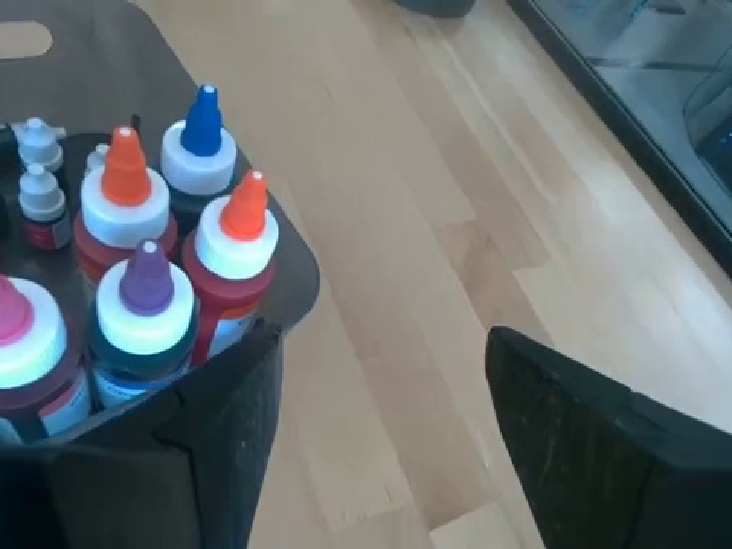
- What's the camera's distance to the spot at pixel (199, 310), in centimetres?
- About 16.5 centimetres.
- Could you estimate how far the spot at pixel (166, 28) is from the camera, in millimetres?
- About 371 millimetres.
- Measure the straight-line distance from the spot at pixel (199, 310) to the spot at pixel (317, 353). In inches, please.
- About 4.4 inches.
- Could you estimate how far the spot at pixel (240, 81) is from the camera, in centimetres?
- About 36.9 centimetres.
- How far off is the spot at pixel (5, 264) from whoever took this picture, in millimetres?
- About 229 millimetres.
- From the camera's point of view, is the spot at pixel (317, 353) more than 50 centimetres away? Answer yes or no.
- No.
